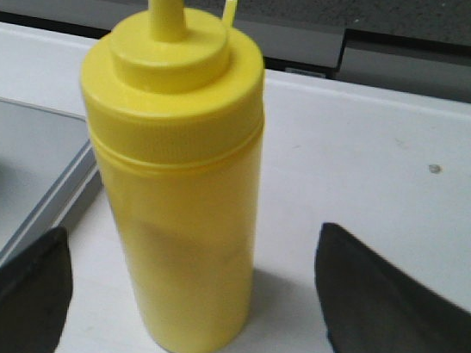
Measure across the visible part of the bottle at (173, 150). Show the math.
Actual span ≈ 5.7 cm
Edges: (94, 150), (262, 150)
Span in pixels = 262 - 94 = 168 px
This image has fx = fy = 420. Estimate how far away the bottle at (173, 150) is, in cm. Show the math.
Depth = focal length · actual span / span in pixels = 420 · 5.7 / 168 = 14.2 cm
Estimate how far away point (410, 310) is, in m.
0.073
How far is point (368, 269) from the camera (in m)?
0.088
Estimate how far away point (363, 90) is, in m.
0.385
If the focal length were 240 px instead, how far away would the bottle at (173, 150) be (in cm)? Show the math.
Depth = focal length · actual span / span in pixels = 240 · 5.7 / 168 = 8.1 cm
